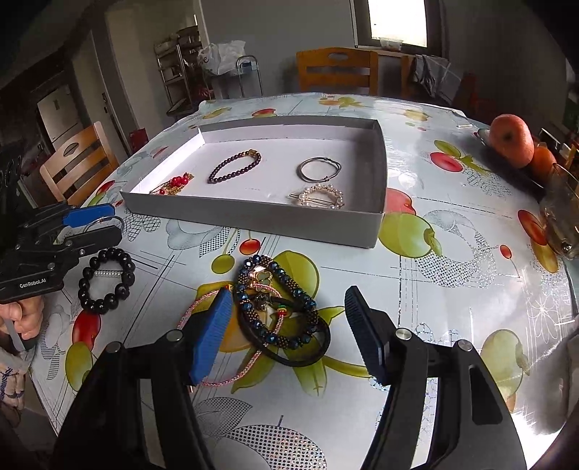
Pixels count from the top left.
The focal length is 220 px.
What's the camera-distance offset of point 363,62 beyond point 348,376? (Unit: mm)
706 mm
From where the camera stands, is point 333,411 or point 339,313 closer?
Point 333,411
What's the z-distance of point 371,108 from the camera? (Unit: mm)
401 mm
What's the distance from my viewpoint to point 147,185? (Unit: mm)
265 mm
